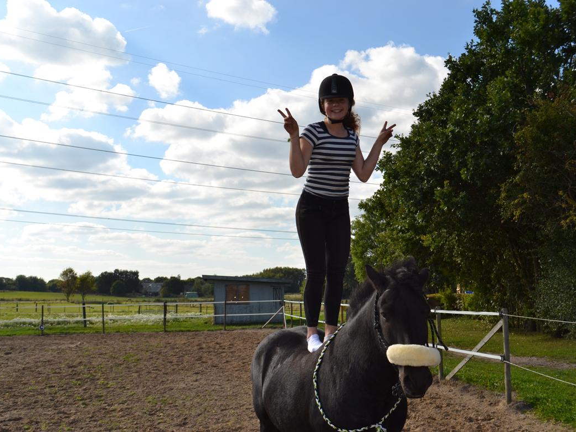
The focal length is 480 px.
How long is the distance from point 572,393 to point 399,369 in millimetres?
7482

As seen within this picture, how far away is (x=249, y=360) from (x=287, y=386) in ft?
32.7

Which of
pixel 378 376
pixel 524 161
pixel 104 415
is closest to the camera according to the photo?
pixel 378 376

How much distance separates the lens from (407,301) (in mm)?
2066

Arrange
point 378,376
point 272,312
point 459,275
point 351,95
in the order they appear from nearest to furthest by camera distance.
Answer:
point 378,376 → point 351,95 → point 459,275 → point 272,312

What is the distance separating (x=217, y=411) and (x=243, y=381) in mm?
2451

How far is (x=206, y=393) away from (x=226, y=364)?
10.7 ft

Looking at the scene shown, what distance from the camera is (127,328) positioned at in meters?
22.7

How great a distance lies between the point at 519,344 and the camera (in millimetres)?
14800

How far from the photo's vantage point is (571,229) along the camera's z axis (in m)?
13.8

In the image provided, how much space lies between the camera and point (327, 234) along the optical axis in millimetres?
3101

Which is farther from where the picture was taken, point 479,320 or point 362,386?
point 479,320

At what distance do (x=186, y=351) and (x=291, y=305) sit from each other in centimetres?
572

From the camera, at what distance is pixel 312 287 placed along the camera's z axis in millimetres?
3096

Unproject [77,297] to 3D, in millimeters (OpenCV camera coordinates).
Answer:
(-34509, 13327, 79079)

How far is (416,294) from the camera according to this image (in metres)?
2.11

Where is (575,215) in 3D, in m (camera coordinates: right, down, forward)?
(7.72, -0.01, 12.79)

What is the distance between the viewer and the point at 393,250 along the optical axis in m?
22.5

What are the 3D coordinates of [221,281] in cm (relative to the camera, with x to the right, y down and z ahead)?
(-380, 374, 2760)

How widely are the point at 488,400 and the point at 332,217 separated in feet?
19.6

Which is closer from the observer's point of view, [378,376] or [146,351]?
[378,376]

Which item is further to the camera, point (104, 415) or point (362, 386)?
point (104, 415)

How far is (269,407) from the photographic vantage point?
318 cm
